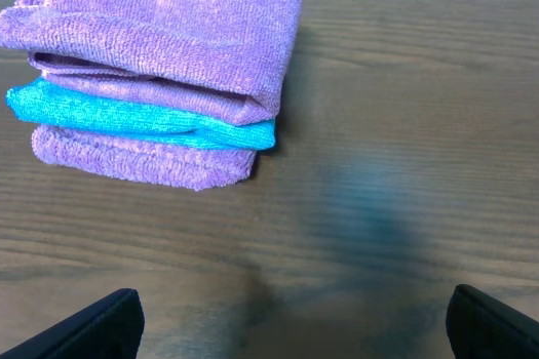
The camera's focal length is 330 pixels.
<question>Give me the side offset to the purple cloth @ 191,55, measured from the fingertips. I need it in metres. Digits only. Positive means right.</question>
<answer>-0.047</answer>
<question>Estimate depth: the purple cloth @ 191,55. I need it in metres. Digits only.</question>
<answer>0.163</answer>
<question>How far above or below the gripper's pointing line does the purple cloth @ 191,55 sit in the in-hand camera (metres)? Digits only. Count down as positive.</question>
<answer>-0.058</answer>
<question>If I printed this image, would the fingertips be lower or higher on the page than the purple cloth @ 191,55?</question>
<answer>lower</answer>
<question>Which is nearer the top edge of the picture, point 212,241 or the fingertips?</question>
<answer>point 212,241</answer>
